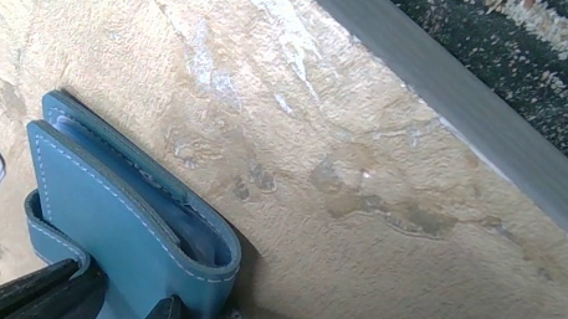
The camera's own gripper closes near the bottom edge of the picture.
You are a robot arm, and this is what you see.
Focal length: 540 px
The lateral move that lines the hand up with the card holder located at 118,217 is 2.2 cm left.
In the pointing direction, the distance still to close between the jaws and the card holder located at 118,217 is 1.5 cm.
